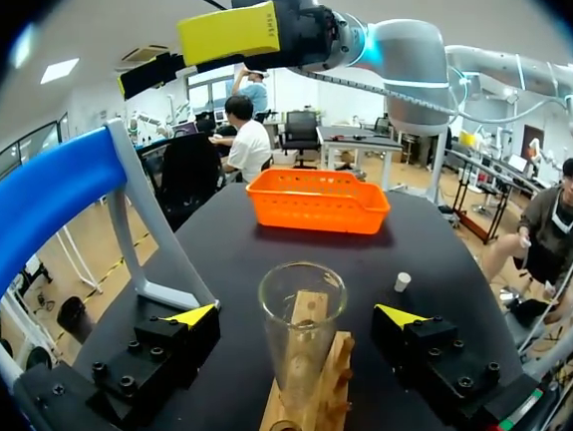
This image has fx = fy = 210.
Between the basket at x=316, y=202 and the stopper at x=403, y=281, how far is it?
The segment joining the stopper at x=403, y=281 and the basket at x=316, y=202 has a length of 21.3 centimeters.
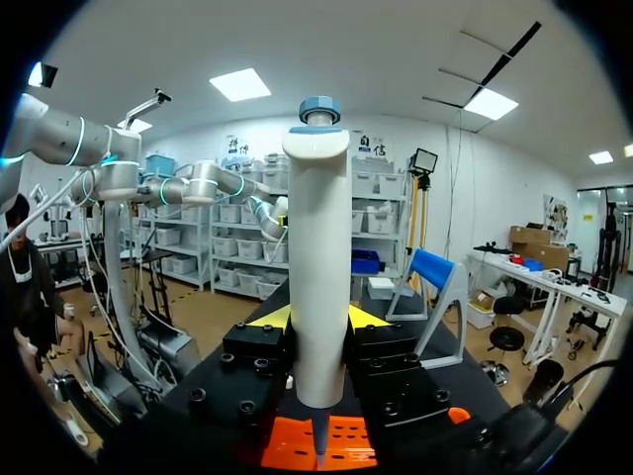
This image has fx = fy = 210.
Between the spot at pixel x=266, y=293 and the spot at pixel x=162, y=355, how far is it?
The segment joining the spot at pixel x=162, y=355 and the spot at pixel x=266, y=293 has a length of 148.3 centimeters.
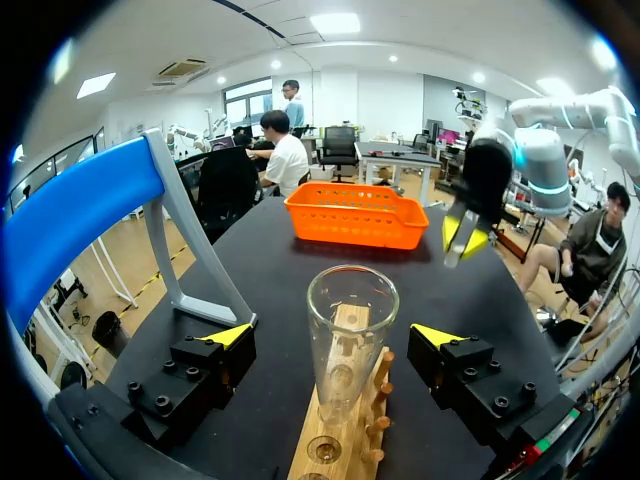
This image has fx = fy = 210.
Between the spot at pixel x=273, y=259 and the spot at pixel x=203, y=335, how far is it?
The segment joining the spot at pixel x=203, y=335 and the spot at pixel x=273, y=259 has a length of 20.1 centimeters.
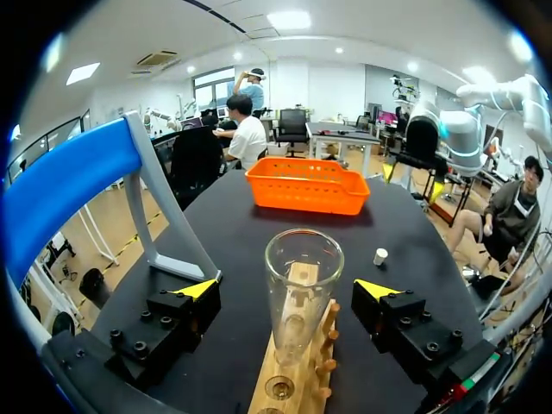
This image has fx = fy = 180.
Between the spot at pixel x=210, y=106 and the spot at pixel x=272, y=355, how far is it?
The segment joining the spot at pixel x=272, y=355 and the spot at pixel x=210, y=106 has a length of 637.2 centimeters.
